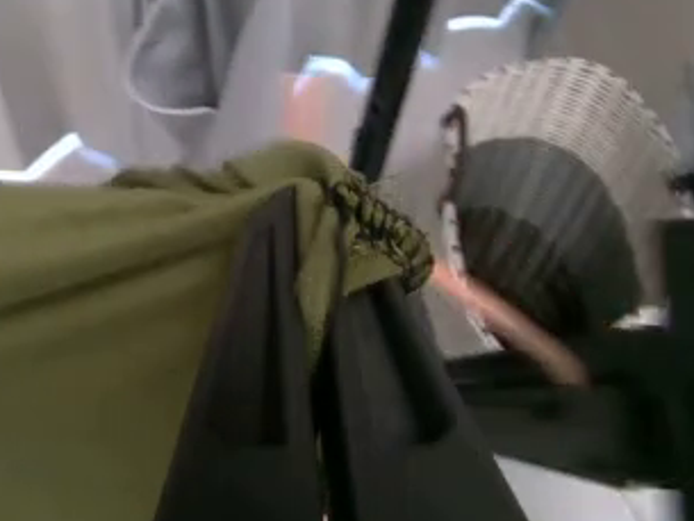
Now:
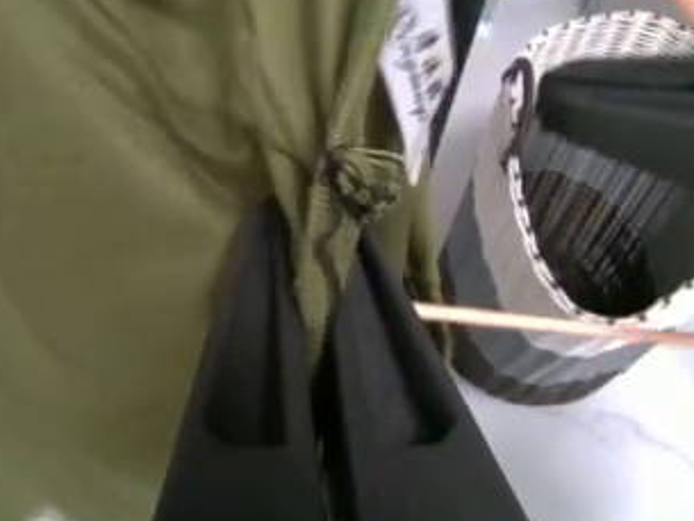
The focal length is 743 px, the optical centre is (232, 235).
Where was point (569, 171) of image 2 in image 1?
[512, 206]
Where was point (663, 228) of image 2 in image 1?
[597, 266]
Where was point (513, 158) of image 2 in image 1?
[448, 203]
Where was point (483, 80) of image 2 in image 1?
[430, 114]
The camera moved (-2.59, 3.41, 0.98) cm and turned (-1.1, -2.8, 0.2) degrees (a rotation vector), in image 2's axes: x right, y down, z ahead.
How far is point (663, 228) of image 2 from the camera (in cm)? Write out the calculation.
Match in image 1: (597, 266)
Lens distortion: small
With the camera's turn undone = (597, 266) rotated by (1.1, 2.8, -0.2) degrees = (643, 251)
Parallax in y = 251 - 228 = 23 px
Pixels from centre = 251 - 235 = 16 px
Depth = (focal length · move down - pixels from centre · move ahead) / parallax = (743 · 3.41 - 16 · 0.98) / 23 = (2533.63 - 15.68) / 23 = 2517.95 / 23 = 109.5 cm
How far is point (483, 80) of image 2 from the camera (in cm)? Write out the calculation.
Match in image 1: (430, 114)
Lens distortion: small
With the camera's turn undone = (430, 114) rotated by (1.1, 2.8, -0.2) degrees = (470, 97)
Parallax in y = 97 - 80 = 17 px
Pixels from centre = 97 - 235 = -138 px
Depth = (focal length · move down - pixels from centre · move ahead) / parallax = (743 · 3.41 - (-138) · 0.98) / 17 = (2533.63 - (-135.24)) / 17 = 2668.87 / 17 = 157.0 cm
